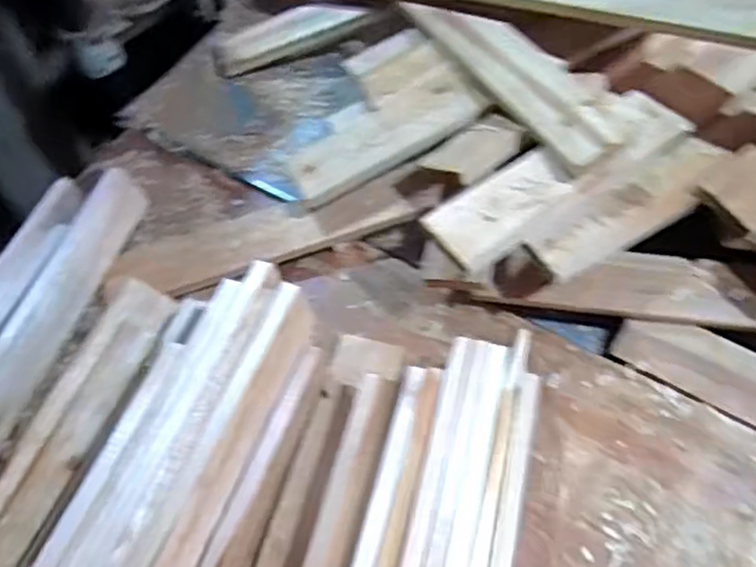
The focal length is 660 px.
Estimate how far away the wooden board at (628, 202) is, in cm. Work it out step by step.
Endpoints: (546, 265), (727, 150)
Real size ~ 19.1 cm
Size in the image = sqrt((727 - 546)**2 + (265 - 150)**2) = 214 px
Depth = focal length * real size / size in the image = 660 * 19.1 / 214 = 58.9 cm
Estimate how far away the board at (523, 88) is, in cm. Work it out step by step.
Endpoints: (406, 3), (583, 171)
Real size ~ 23.8 cm
Size in the image = sqrt((583 - 406)**2 + (171 - 3)**2) = 244 px
Depth = focal length * real size / size in the image = 660 * 23.8 / 244 = 64.4 cm
